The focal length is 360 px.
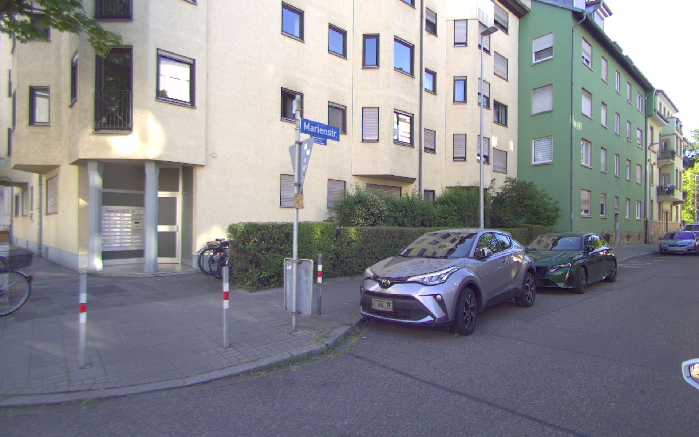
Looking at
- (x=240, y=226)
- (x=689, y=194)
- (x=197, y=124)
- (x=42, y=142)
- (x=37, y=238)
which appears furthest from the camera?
(x=689, y=194)

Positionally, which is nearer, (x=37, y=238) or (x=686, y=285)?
(x=686, y=285)

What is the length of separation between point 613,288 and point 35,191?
2100 centimetres

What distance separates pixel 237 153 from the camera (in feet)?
35.1

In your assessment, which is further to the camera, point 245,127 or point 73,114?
point 245,127

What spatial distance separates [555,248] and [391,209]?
5154 millimetres

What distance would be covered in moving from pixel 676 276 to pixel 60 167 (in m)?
19.0

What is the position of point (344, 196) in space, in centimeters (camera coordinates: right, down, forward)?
(-26, -80, 1213)

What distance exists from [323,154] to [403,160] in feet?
11.0

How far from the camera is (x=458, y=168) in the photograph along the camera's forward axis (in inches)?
689

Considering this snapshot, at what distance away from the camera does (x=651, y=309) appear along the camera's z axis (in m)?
6.43

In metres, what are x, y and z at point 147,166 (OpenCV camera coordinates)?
(-5.29, -1.34, 9.25)

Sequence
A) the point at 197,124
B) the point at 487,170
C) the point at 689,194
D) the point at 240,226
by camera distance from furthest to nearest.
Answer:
the point at 689,194, the point at 487,170, the point at 197,124, the point at 240,226

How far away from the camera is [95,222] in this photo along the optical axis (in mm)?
9373

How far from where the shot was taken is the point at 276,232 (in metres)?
8.10

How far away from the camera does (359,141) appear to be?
13.6 metres

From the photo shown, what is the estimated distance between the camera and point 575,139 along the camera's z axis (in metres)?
21.2

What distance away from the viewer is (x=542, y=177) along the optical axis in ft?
70.1

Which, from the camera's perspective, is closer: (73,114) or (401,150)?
(73,114)

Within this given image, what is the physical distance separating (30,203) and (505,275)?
19.5 m

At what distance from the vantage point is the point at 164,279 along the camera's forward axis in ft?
26.2

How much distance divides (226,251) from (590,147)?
78.7 ft

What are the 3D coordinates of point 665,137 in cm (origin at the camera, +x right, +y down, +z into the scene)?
(3177, -811, 3634)
